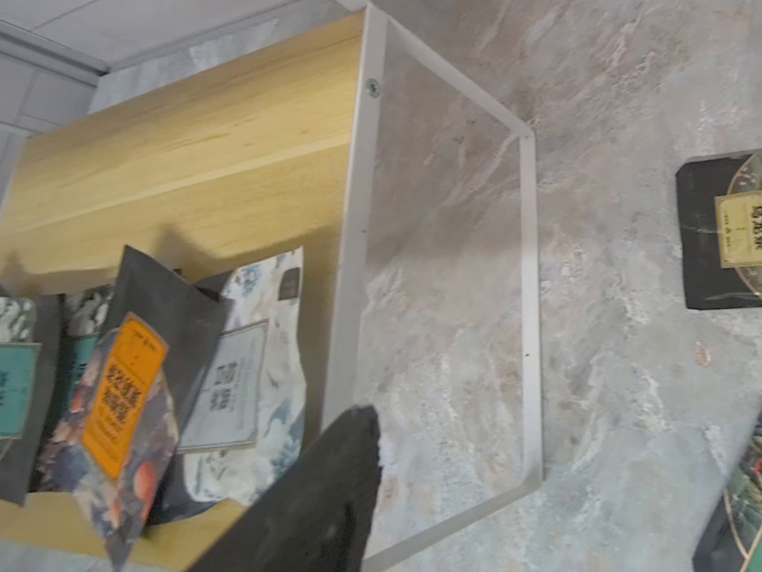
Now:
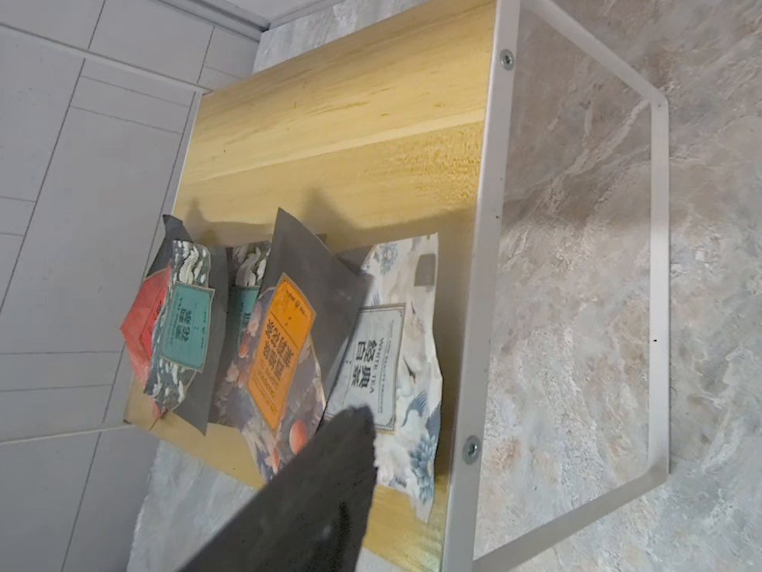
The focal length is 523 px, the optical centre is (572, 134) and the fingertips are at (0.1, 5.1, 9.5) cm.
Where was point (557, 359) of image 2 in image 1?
[435, 388]
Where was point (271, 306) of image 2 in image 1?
[114, 348]
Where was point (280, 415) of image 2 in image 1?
[123, 462]
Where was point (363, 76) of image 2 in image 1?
[225, 109]
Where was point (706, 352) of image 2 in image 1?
[573, 358]
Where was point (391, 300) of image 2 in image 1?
[253, 319]
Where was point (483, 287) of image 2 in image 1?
[349, 297]
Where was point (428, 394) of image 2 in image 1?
[291, 401]
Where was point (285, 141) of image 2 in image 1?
[132, 179]
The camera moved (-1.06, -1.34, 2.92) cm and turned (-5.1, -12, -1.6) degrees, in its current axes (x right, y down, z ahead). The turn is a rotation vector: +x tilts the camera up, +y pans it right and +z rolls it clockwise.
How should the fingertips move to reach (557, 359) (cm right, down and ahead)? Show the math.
Match in image 1: (435, 388)
Lens distortion: small
With the camera's turn undone = (435, 388) rotated by (5.1, 12, 1.6) degrees = (545, 323)
Disparity in y = 323 − 359 = -36 px
Pixels from centre = 323 − 134 = 189 px
Depth = (focal length × move down − pixels from centre × move ahead) / disparity = (523 × (-1.34) − 189 × 2.92) / (-36) = (-700.82 − 551.88) / (-36) = -1252.7 / (-36) = 34.8 cm
Right of the camera ≈ -1.0 cm
Down from the camera ≈ 13.9 cm
Offset = (right, down, depth) − fingertips = (-1.0, 13.9, 34.8) − (0.1, 5.1, 9.5) = (-1.1, 8.8, 25.3) cm
Would the fingertips close on that exact spot? no
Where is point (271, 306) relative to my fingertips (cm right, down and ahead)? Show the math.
Match in image 1: (114, 348)
Lens distortion: small
With the camera's turn undone = (114, 348) rotated by (5.1, 12, 1.6) degrees = (285, 261)
Disparity in y = 261 − 306 = -45 px
Pixels from centre = 261 − 134 = 127 px
Depth = (focal length × move down − pixels from centre × move ahead) / disparity = (523 × (-1.34) − 127 × 2.92) / (-45) = (-700.82 − 370.84) / (-45) = -1071.66 / (-45) = 23.8 cm
Right of the camera ≈ -13.7 cm
Down from the camera ≈ 7.2 cm
Offset = (right, down, depth) − fingertips = (-13.7, 7.2, 23.8) − (0.1, 5.1, 9.5) = (-13.8, 2.1, 14.3) cm
Would the fingertips close on that exact spot? no
